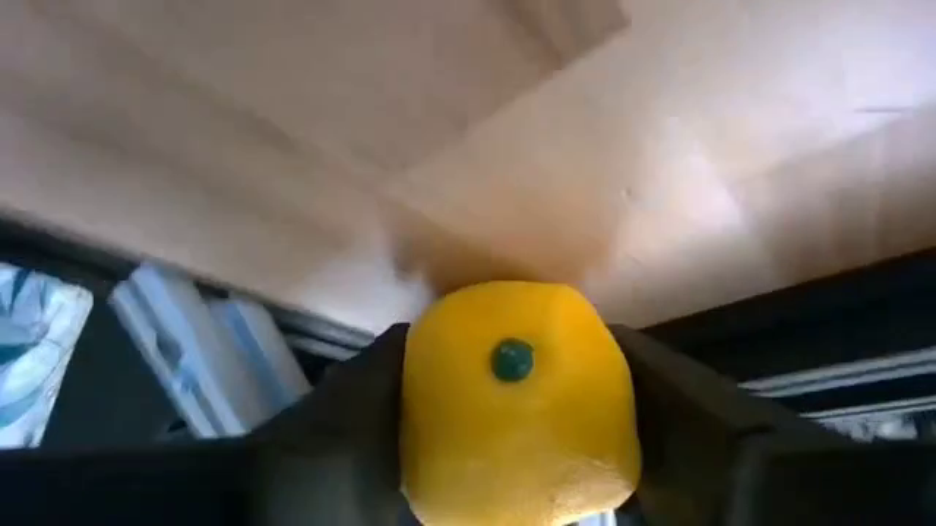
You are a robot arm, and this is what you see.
I need to line up with the yellow citrus-like fruit at pixel [521, 395]. How far sideways, in cm? Return JSON. Count right as positive.
=> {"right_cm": -0.3}
